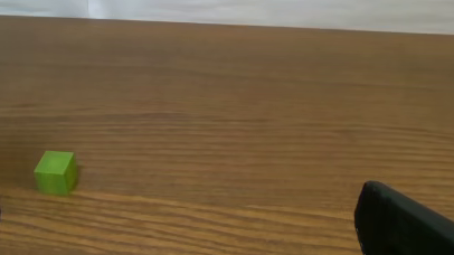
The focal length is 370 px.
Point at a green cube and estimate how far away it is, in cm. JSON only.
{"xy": [55, 172], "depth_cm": 30.5}
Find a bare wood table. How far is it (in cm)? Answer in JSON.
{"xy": [290, 129], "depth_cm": 39.5}
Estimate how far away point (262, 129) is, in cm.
39.5
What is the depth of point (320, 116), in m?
0.413
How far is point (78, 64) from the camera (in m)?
0.511
